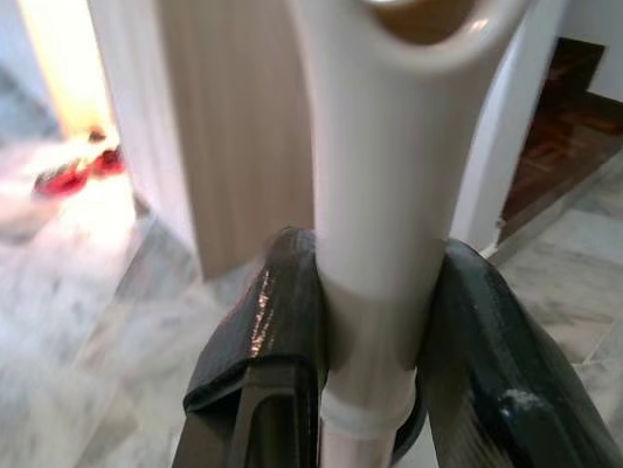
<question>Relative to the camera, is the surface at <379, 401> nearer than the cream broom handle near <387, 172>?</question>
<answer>no</answer>
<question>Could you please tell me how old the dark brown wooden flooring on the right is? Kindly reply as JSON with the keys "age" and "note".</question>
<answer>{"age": null, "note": "The age of the flooring can't be told from the photo."}</answer>
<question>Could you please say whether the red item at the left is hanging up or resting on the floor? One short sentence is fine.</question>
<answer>The red item is resting on the floor.</answer>
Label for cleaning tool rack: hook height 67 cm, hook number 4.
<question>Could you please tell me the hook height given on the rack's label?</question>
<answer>67 cm</answer>
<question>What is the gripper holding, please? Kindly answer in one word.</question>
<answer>Handle</answer>
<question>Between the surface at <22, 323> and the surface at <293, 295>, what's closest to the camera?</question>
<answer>the surface at <293, 295></answer>
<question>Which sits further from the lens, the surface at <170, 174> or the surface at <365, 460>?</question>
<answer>the surface at <170, 174></answer>
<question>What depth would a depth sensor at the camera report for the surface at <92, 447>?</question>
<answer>roughly 90.6 cm</answer>
